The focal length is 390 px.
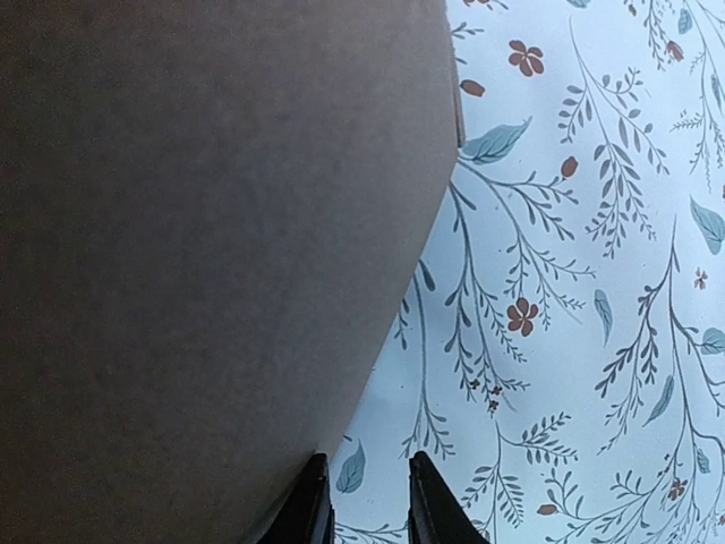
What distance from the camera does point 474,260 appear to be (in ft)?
0.459

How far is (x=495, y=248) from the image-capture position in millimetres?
139

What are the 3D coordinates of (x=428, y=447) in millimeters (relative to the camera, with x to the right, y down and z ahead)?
(26, 73, 147)

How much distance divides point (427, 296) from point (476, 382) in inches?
1.59

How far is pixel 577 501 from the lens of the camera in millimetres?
149

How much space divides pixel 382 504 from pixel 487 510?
0.163 ft

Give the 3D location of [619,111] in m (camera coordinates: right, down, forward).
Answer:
(0.110, -0.069, 0.133)

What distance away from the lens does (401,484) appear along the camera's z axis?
0.487ft

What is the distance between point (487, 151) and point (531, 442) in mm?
123

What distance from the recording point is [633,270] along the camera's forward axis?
5.46 inches

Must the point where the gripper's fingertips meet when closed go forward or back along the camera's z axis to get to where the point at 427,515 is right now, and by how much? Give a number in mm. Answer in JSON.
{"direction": "back", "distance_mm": 28}

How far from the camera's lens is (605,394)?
0.471ft

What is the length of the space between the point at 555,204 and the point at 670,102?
0.291 feet

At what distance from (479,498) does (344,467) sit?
0.063 metres

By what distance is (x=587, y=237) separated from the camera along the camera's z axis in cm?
13.8

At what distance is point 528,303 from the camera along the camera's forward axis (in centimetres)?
14.1

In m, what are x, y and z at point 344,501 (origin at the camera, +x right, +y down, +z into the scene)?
(-0.009, 0.102, 0.150)

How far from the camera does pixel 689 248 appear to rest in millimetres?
137

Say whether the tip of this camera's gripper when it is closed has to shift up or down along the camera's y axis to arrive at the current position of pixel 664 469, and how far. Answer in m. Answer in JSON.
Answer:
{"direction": "down", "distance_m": 0.056}

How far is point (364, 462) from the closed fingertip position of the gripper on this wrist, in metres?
0.061

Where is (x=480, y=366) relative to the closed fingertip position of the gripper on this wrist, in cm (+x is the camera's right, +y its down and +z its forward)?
(4.4, -1.5, 5.0)

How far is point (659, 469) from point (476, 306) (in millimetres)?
151
